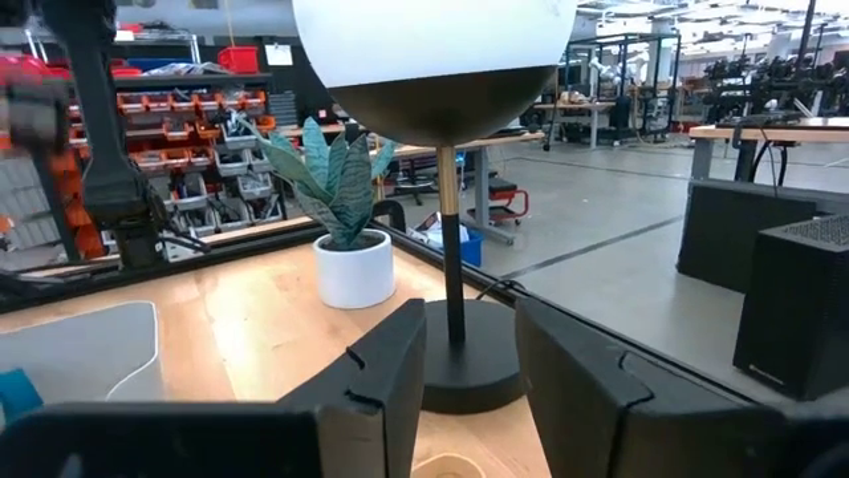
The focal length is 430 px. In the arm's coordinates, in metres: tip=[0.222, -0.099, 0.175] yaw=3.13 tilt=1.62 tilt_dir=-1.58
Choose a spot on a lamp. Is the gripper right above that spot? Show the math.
Lamp: at (463, 359)
Where the gripper would land: below the image
Offset right in the image ≈ 0.008 m
Offset up in the image ≈ 0.218 m
Image right, in the arm's axes = (cos(yaw), sin(yaw)) = (cos(3.13), sin(3.13)) = (-1.000, 0.012)
Image up, in the arm's axes = (-sin(yaw), cos(yaw)) = (-0.012, -1.000)
Move = offset right · image right + offset up · image up = 0.008 · (-1.000, 0.012) + 0.218 · (-0.012, -1.000) = (-0.011, -0.218) m
Target = tip + move = (0.222, -0.099) + (-0.011, -0.218) = (0.211, -0.317) m
Distance to move = √((-0.011)² + (-0.218)²) = 0.218 m
Lined up (within 0.02 m)? 0.218 ≥ 0.02, so no
